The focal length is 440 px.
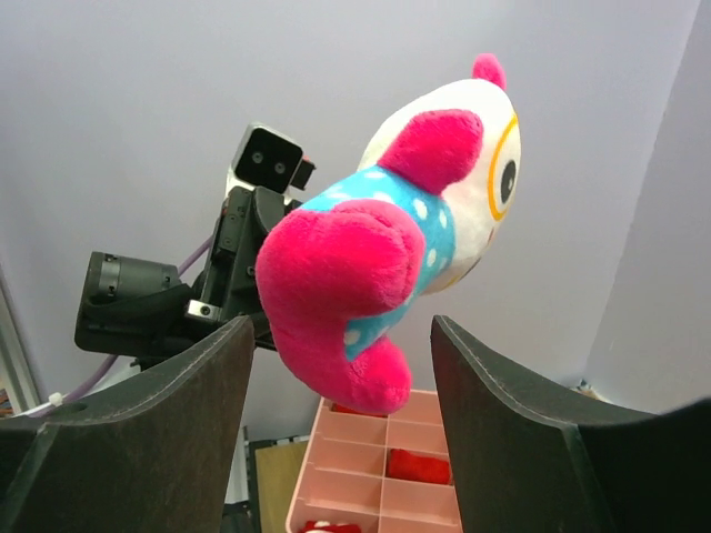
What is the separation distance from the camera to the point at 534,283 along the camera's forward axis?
2.697 ft

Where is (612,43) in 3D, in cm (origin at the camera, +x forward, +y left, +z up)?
(66.1, -39.0, 34.6)

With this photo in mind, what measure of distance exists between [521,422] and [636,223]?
0.910 meters

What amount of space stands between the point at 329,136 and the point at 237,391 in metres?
0.524

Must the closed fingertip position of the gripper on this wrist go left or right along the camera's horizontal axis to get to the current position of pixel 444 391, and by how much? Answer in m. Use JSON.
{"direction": "right", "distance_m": 0.031}

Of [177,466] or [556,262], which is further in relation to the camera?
[556,262]

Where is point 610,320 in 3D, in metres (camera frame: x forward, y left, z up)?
(0.895, -0.521, -0.106)

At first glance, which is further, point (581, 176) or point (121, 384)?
point (581, 176)

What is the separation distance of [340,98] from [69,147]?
34.3 centimetres

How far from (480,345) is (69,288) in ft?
2.114

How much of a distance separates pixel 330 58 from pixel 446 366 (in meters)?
0.535

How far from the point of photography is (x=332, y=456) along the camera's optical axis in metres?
0.676

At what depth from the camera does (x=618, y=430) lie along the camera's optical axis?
4.3 cm

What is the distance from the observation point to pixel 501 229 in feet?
2.456

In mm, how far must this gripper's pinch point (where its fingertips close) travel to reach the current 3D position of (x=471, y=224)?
93

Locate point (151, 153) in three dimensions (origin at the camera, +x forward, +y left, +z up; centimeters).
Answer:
(55.3, 26.4, 14.7)

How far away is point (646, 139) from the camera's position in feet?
2.472

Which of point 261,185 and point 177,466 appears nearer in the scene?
point 177,466

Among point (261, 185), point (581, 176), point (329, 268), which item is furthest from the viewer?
point (581, 176)

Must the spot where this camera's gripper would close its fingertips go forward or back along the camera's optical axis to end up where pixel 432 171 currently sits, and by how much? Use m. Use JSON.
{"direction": "forward", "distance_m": 0.028}

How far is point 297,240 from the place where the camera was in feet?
0.477

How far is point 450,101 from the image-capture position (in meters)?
0.204

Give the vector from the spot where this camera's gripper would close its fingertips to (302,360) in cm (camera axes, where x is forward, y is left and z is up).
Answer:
(2.5, 1.6, -1.7)

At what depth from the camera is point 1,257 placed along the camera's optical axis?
1.820 feet

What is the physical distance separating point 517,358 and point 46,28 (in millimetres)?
909

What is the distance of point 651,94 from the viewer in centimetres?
71.9

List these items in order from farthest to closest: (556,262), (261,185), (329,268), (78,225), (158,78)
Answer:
(556,262) → (78,225) → (158,78) → (261,185) → (329,268)
